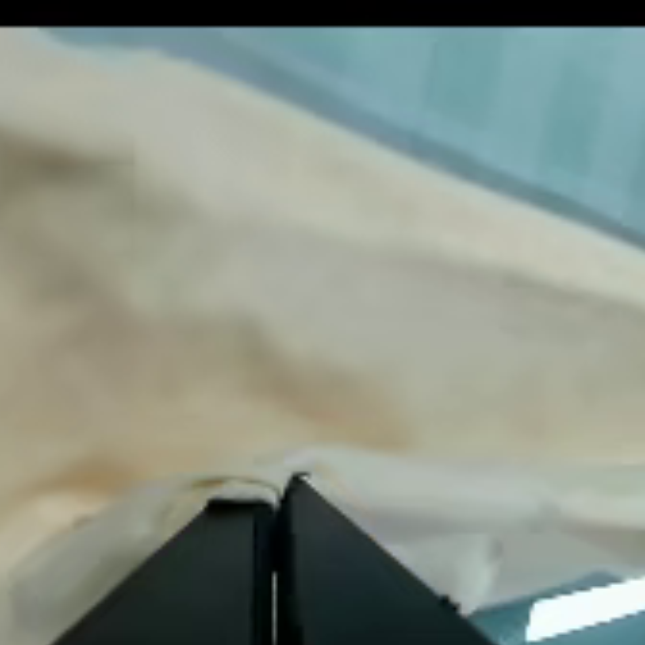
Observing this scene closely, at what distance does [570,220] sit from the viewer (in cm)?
40.7

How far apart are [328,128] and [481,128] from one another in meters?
0.081

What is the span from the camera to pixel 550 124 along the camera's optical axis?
38.7cm

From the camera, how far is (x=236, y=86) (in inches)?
10.85

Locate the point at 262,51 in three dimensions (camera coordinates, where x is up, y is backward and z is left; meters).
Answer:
(0.081, -0.280, 0.018)

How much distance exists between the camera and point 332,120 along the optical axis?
1.001 feet

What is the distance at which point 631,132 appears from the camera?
425mm

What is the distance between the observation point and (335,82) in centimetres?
30.2

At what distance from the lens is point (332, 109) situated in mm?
303

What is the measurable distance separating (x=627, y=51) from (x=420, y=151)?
0.438ft

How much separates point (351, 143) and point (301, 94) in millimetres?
27

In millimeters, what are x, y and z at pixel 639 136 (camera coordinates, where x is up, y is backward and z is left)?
(85, -431, -144)

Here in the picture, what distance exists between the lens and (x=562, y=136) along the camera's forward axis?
394mm

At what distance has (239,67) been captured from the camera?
0.902 feet

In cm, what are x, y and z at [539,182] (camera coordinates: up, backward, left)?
(5.8, -38.9, -9.0)
